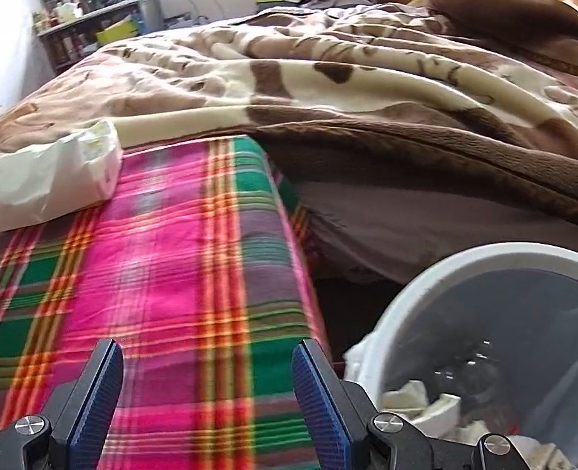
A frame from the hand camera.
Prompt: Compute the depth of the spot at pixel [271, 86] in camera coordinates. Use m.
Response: 0.706

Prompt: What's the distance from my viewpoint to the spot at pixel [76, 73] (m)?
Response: 1.035

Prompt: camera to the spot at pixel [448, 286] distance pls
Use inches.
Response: 9.2

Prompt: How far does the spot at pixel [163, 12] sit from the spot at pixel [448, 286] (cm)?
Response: 265.1

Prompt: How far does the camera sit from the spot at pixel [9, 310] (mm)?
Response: 242

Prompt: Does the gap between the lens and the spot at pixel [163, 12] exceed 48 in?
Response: Yes

